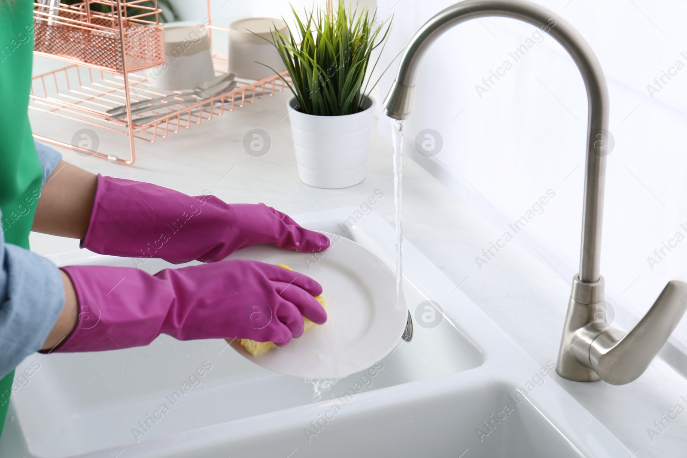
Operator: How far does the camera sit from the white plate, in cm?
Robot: Approximately 100.1 centimetres
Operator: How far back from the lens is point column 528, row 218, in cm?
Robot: Approximately 119.9 centimetres
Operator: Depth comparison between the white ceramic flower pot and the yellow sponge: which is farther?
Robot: The white ceramic flower pot
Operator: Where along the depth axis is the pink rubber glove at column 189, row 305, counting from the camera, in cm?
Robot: Approximately 88.0 centimetres
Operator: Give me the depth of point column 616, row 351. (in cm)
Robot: Approximately 88.2 centimetres
